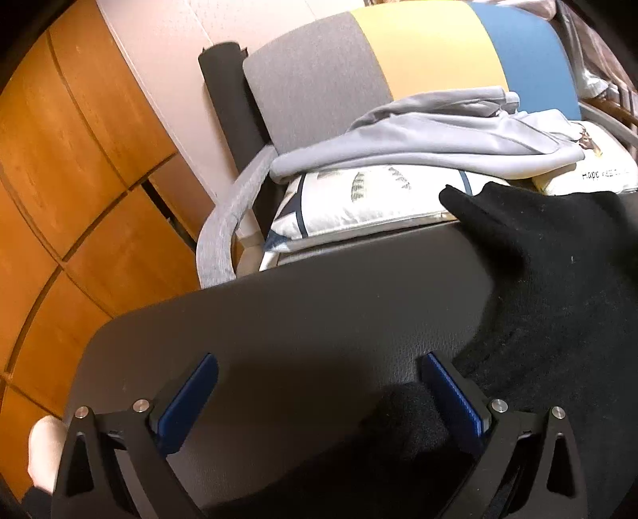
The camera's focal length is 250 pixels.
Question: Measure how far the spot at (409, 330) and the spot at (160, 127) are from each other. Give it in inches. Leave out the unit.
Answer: 50.6

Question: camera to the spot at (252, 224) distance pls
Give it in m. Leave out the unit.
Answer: 1.198

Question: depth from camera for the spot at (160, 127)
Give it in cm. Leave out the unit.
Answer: 81.3

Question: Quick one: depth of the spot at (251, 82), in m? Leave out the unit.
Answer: 0.555

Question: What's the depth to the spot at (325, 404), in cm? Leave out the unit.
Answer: 12.5

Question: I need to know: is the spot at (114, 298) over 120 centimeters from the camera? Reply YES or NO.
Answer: NO

